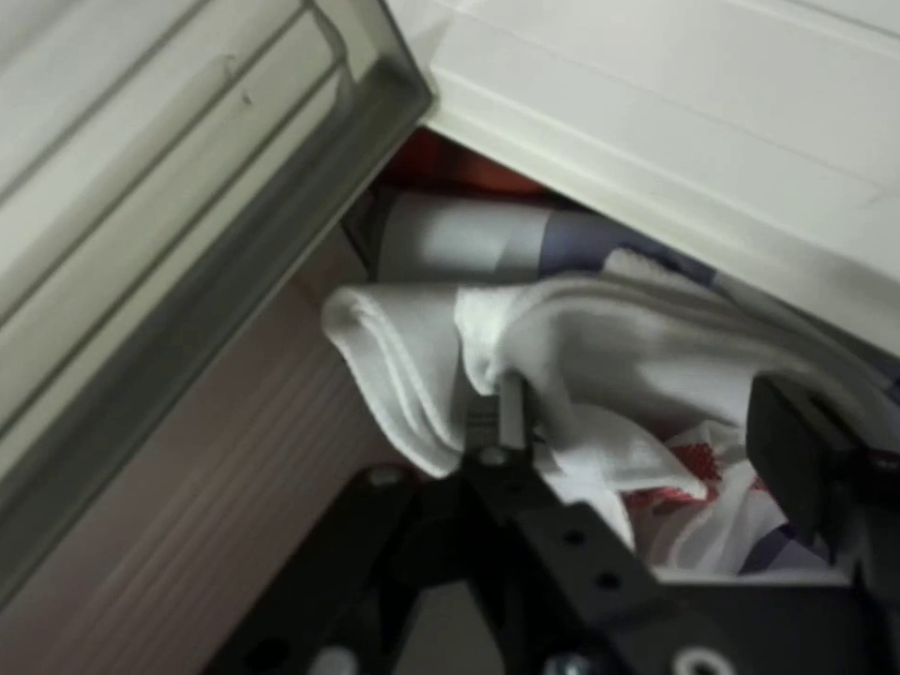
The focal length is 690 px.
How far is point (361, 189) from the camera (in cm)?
13.6
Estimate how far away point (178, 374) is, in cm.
12.0
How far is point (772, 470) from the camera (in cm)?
15.1
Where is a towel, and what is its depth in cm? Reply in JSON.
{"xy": [636, 352], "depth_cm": 16.0}
